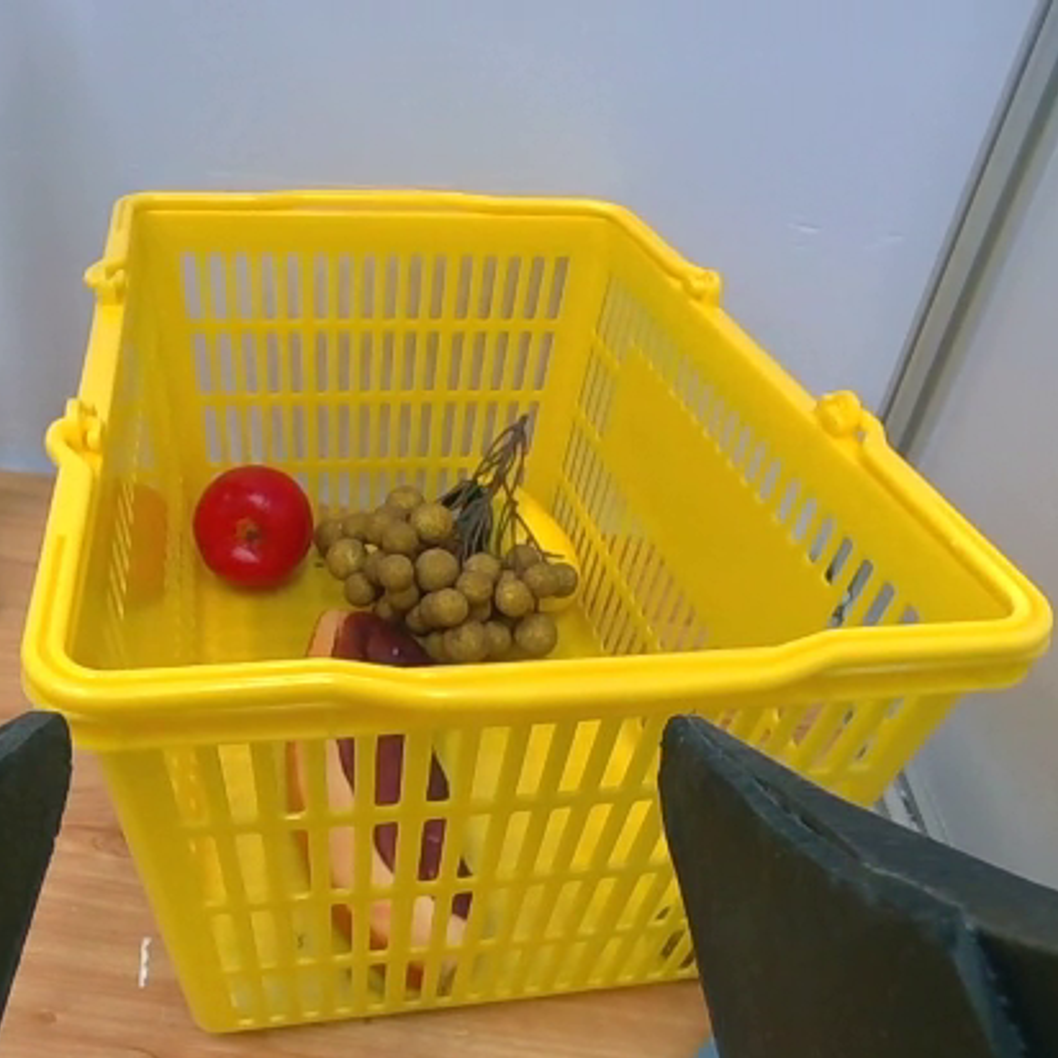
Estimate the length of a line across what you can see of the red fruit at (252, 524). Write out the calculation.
True span ≈ 7.9 cm
Edges: (252, 466), (252, 586)
Span in the image = 586 - 466 = 120 px
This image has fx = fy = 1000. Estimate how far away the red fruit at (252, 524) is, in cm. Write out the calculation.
Distance from the camera = focal length * true span / span in the image = 1000 * 7.9 / 120 = 65.8 cm
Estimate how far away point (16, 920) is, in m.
0.13
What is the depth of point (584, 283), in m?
0.65
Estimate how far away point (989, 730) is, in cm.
57.8
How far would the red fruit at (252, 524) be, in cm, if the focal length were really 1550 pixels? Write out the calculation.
Distance from the camera = focal length * true span / span in the image = 1550 * 7.9 / 120 = 102.0 cm
